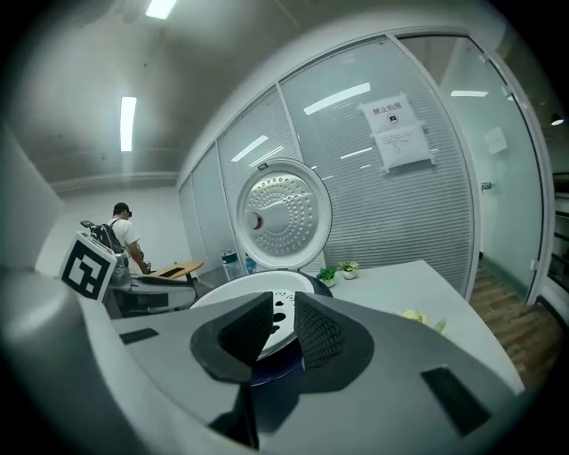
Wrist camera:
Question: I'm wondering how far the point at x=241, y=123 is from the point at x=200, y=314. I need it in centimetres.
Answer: 172.3

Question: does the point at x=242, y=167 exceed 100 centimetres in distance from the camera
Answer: Yes.

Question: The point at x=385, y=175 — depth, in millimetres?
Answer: 660

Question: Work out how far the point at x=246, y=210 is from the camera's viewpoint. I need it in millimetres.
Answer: 373

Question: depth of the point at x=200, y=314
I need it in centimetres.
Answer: 6.1

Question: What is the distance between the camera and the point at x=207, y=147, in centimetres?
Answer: 163.9

